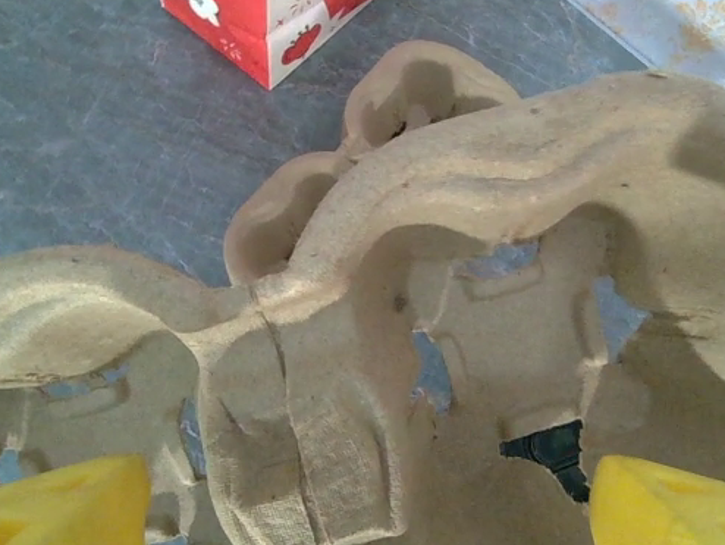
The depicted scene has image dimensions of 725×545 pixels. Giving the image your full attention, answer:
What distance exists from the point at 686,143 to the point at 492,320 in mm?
64

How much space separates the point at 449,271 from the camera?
14.4 cm

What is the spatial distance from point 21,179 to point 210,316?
1.146ft

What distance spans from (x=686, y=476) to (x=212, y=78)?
415 mm

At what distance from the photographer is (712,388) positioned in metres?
0.139

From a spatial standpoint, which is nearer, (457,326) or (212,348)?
(212,348)

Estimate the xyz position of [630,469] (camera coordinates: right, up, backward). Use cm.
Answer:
(3.9, -2.9, -8.3)

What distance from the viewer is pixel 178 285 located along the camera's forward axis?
0.331 ft

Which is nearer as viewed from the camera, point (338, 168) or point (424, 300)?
point (424, 300)

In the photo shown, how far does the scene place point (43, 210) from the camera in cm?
37.5

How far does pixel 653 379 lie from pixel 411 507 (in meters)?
0.081

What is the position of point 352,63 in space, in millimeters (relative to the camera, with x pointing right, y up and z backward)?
(-7, 162, -444)

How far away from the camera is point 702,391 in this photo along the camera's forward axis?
141 mm

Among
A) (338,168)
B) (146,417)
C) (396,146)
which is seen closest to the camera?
(396,146)

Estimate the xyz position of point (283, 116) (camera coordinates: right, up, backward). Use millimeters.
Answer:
(-57, 114, -420)

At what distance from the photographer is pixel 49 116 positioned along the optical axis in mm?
397

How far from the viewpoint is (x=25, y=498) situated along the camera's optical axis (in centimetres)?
7.5

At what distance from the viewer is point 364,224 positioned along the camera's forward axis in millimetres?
101

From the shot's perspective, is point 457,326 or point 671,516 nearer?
point 671,516

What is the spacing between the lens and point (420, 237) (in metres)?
0.122

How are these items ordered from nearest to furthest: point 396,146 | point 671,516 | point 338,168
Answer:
1. point 671,516
2. point 396,146
3. point 338,168

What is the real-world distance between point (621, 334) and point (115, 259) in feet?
1.238

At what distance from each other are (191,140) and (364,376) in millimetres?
343
